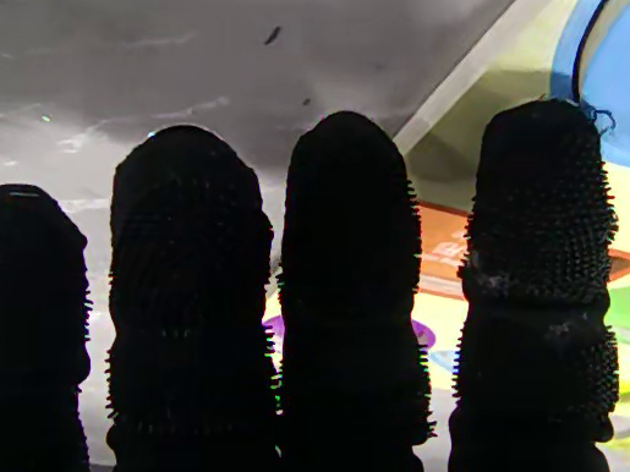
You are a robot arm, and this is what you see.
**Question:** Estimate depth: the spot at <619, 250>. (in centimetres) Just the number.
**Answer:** 13

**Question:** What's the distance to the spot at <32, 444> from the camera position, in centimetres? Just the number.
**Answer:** 10

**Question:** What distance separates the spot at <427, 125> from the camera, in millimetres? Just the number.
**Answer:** 101

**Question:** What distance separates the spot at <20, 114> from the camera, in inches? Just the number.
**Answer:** 4

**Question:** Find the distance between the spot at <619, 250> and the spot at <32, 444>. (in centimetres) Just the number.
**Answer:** 11

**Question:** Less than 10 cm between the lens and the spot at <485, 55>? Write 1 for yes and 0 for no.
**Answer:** 1

